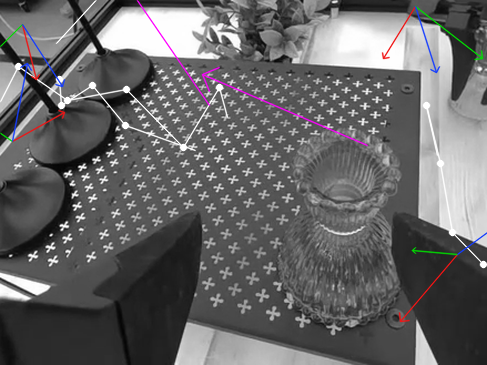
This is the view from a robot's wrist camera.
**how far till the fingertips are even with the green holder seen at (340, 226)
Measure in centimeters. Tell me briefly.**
3.0 centimeters from the fingertips.

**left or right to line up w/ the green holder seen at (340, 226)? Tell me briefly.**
Easy: right.

